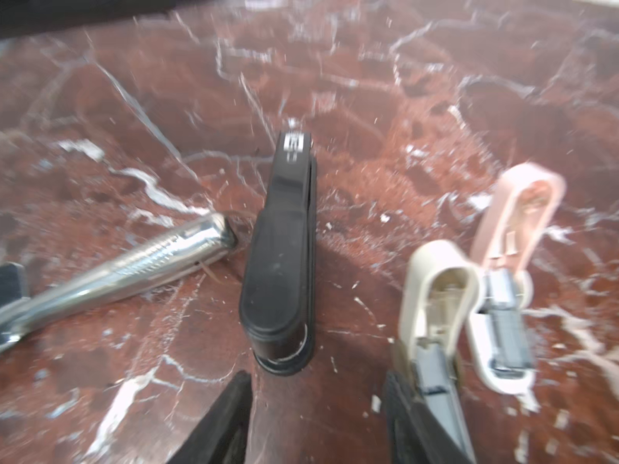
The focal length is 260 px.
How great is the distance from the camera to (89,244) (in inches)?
7.71

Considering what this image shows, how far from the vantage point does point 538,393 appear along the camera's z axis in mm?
141

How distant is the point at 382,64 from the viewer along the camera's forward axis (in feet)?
0.934

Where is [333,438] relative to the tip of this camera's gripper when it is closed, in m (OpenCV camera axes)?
(0.012, 0.050, 0.041)

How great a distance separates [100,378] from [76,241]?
99 mm

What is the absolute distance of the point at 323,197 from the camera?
0.207 m

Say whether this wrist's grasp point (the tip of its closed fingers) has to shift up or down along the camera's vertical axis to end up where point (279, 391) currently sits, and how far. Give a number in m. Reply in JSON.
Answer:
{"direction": "down", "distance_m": 0.033}

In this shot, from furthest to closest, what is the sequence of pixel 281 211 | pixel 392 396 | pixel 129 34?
pixel 129 34 → pixel 281 211 → pixel 392 396

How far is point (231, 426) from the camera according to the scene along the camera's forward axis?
7.2 cm

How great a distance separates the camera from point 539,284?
0.552 ft

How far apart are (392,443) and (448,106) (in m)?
0.265

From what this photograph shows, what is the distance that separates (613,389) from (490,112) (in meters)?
0.214

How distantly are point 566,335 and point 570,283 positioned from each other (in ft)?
0.113

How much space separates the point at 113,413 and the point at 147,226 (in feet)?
0.372

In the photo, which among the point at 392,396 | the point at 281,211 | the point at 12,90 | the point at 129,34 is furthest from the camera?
the point at 129,34

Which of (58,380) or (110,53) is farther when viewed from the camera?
(110,53)

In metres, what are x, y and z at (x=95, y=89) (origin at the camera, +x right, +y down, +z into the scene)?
(-0.226, -0.142, 0.283)

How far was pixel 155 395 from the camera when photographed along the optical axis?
14.9cm

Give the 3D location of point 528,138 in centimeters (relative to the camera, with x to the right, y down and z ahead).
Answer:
(19.4, -7.7, 22.8)

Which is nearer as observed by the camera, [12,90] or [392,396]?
[392,396]

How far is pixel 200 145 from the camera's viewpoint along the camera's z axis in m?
0.238

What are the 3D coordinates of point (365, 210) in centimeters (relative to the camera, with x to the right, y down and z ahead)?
(4.3, -1.5, 19.9)

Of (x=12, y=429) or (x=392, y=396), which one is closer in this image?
(x=392, y=396)

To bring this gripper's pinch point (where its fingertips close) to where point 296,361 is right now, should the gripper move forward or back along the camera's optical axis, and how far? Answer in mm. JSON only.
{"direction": "forward", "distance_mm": 51}

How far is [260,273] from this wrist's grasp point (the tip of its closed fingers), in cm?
4.5

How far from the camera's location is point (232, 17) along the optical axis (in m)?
0.343

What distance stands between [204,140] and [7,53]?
0.988 ft
